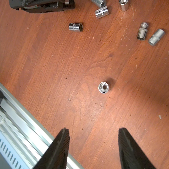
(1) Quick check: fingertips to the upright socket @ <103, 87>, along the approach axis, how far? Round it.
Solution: 11 centimeters
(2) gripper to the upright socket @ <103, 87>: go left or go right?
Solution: right
